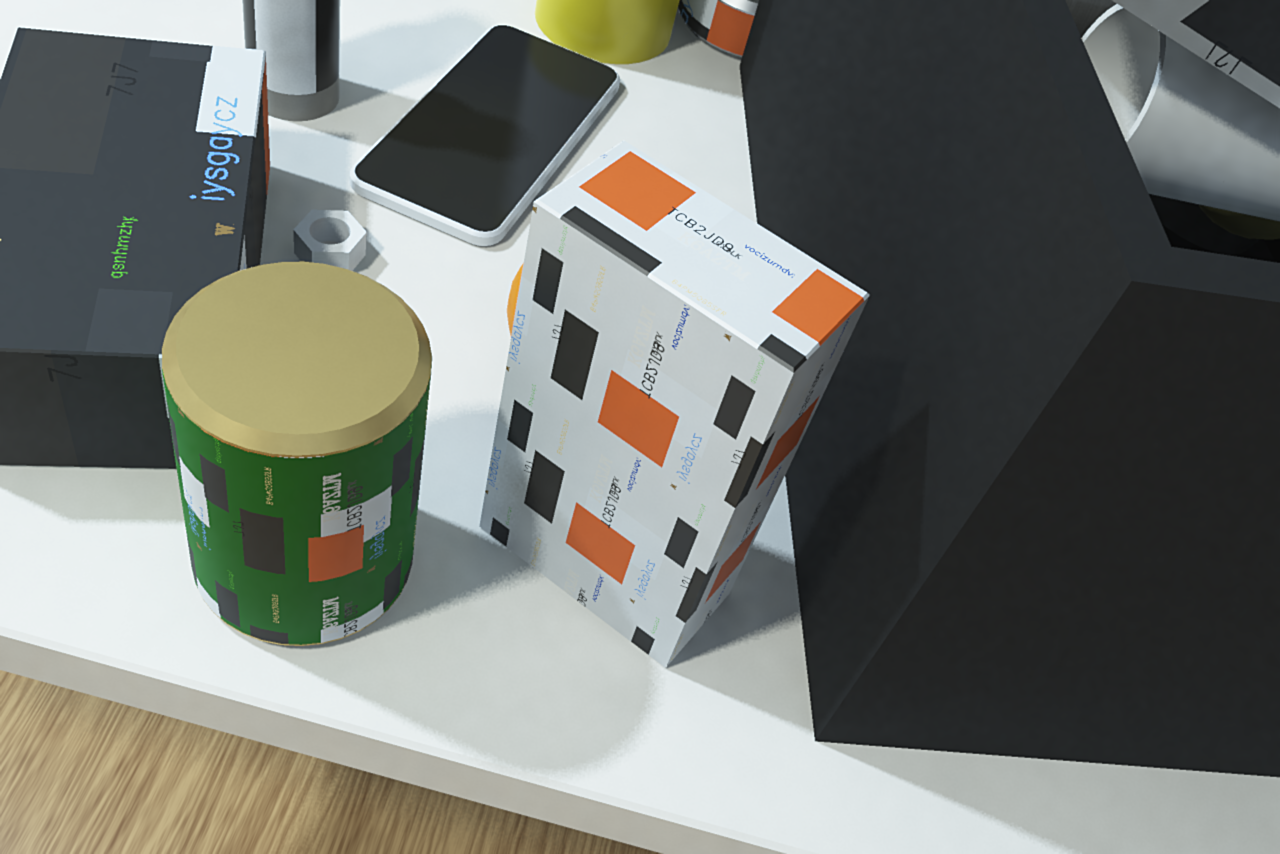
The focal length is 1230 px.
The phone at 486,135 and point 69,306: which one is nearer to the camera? point 69,306
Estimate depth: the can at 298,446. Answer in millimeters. approx. 326 millimeters
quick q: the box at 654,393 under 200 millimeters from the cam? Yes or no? no
